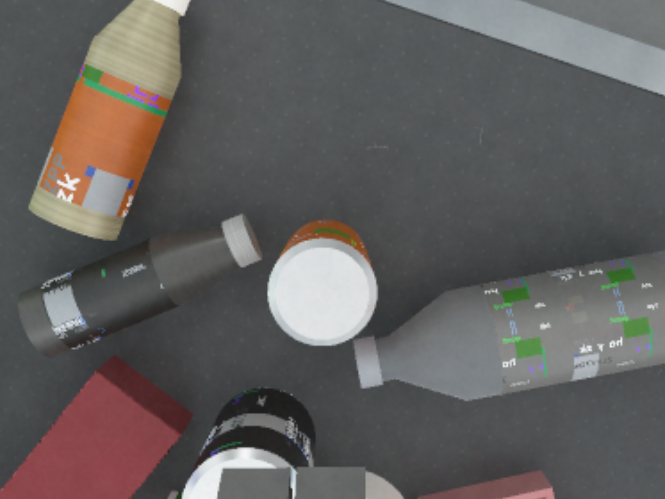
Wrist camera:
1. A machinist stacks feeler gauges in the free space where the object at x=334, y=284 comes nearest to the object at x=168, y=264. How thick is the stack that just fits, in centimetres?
1.2
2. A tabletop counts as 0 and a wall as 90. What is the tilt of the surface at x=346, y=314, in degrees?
0
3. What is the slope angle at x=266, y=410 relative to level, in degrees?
90
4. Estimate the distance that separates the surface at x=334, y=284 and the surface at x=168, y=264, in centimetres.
13.2
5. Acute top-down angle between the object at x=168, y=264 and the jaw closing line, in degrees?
22
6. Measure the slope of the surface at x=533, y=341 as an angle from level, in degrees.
4
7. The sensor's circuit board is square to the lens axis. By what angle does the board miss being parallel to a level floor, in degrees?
6
